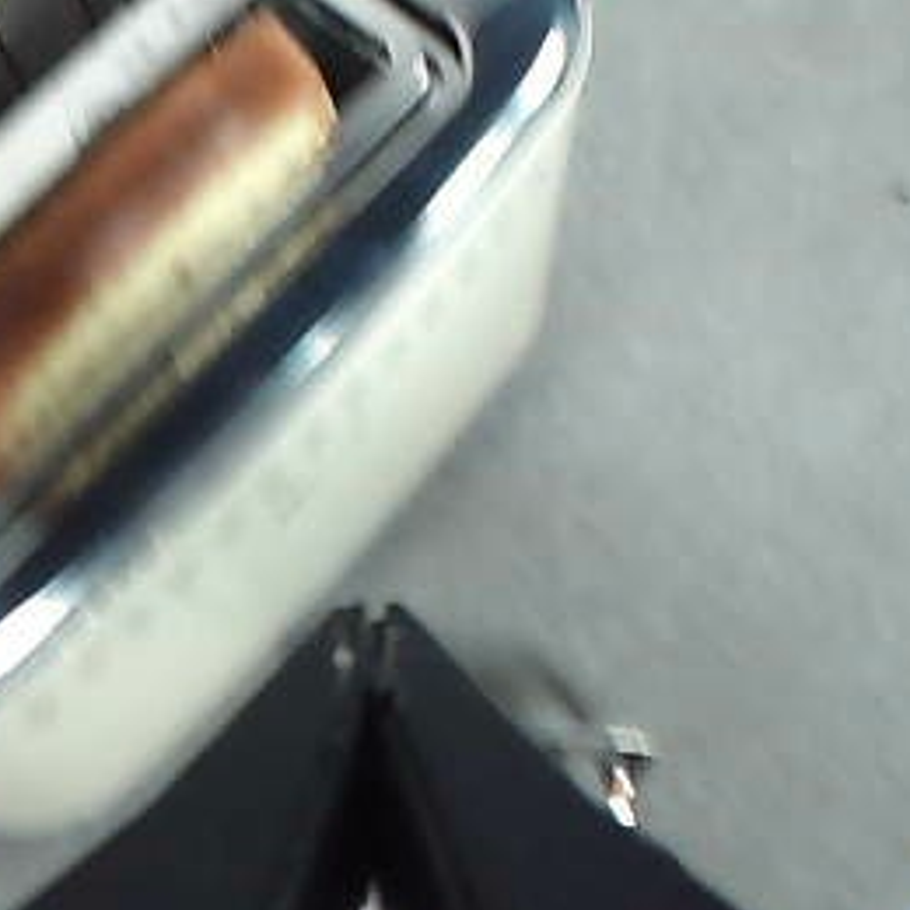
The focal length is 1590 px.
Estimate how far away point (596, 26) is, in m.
0.554
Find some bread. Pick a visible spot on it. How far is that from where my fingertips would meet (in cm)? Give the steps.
Where the fingertips would meet: pixel (382, 717), depth ≈ 12.3 cm
Bread: pixel (176, 194), depth ≈ 30.0 cm
Forward = object depth - fingertip depth = 30.0 - 12.3 = 17.7 cm
Right of the fingertips ≈ -3.7 cm
Down from the fingertips ≈ -5.6 cm
Distance = √(forward² + right² + down²) = √(17.7² + (-3.7)² + (-5.6)²) = 18.9 cm
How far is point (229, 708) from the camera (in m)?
0.469
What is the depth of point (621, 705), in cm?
46.8
